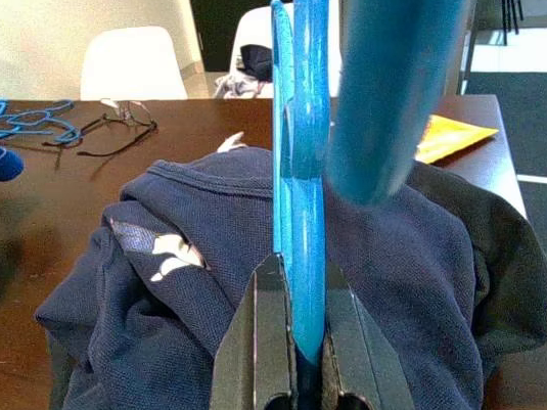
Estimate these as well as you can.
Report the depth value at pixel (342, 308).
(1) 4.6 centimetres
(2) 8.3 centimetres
(2) 8.3 centimetres

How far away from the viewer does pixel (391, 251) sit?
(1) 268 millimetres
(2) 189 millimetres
(2) 189 millimetres

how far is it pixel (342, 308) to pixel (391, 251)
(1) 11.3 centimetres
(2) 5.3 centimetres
(1) 11.3 centimetres

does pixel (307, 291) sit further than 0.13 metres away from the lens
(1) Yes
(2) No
(2) No

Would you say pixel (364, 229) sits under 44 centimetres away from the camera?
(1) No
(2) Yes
(2) Yes

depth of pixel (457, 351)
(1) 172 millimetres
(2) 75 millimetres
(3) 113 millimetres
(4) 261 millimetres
(1) 172 millimetres

